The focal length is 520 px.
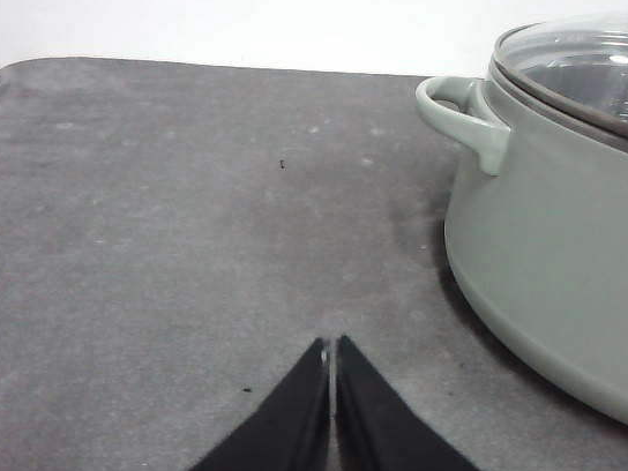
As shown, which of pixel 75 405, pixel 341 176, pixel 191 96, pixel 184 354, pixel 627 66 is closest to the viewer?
pixel 75 405

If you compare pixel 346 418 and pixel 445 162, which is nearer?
pixel 346 418

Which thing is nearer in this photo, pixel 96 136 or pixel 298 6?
pixel 96 136

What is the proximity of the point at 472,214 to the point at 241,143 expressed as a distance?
289 mm

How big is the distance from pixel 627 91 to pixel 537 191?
17.2cm

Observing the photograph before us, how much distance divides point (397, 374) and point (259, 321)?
0.275 ft

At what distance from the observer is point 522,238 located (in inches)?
9.24

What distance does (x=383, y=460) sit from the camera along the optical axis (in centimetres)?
6.6

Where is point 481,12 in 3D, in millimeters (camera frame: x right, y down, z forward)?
(221, -294, 678)

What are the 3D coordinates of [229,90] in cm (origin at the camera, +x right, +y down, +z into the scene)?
(-10.1, -17.3, 62.8)

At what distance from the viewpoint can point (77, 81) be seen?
2.054 ft

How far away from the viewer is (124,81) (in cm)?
63.8

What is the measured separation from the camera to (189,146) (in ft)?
1.627

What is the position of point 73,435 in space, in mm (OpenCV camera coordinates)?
(-106, 88, 239)

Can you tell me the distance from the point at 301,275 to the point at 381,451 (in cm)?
27.2

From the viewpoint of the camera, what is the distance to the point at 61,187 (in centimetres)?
42.0

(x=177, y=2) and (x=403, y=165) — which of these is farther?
(x=177, y=2)

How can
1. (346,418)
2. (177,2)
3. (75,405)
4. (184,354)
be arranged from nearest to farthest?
(346,418) < (75,405) < (184,354) < (177,2)

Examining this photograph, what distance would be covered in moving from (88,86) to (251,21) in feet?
0.708

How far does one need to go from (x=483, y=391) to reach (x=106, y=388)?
0.609 feet

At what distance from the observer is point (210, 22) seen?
0.679 metres

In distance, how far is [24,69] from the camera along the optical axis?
65.6 centimetres

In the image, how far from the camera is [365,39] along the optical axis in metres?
0.696
